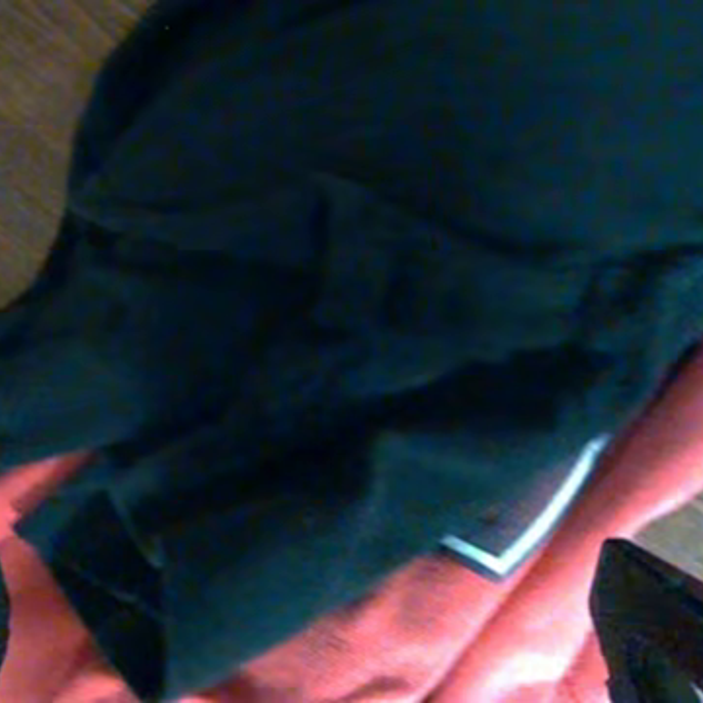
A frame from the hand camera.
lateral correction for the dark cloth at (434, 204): right
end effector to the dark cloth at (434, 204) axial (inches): 3
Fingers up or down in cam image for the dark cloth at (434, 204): up
